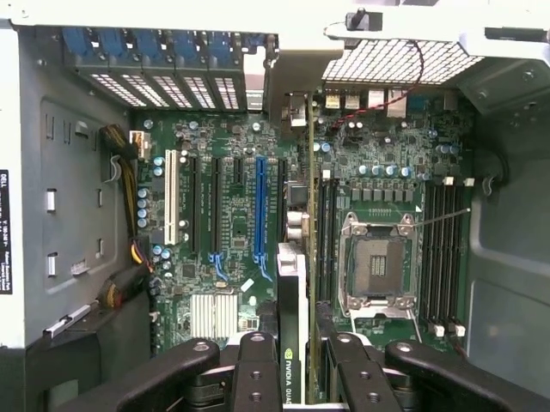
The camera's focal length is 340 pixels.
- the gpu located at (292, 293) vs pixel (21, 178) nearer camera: The gpu located at (292, 293).
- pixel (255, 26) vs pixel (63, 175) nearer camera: Pixel (255, 26).
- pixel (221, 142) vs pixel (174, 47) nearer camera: Pixel (174, 47).
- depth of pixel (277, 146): 32 cm.
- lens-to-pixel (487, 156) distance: 31 cm.
